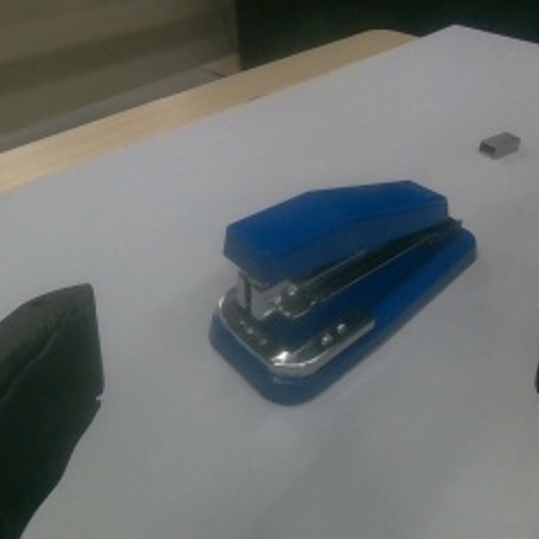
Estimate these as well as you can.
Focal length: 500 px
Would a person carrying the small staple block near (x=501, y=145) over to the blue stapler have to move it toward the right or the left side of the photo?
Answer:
left
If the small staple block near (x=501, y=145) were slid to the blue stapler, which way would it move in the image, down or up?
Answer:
down
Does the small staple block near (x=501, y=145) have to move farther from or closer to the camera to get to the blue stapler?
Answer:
closer
